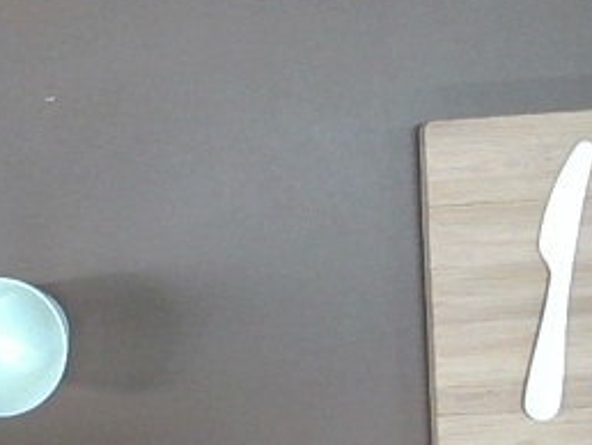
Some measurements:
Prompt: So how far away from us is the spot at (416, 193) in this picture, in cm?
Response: 57.5 cm.

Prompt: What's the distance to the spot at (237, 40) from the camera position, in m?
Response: 0.565 m.

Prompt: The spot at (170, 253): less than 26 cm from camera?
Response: No.

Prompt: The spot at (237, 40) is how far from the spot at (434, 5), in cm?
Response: 12.3 cm.

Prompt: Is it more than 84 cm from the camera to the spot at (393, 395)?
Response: No.

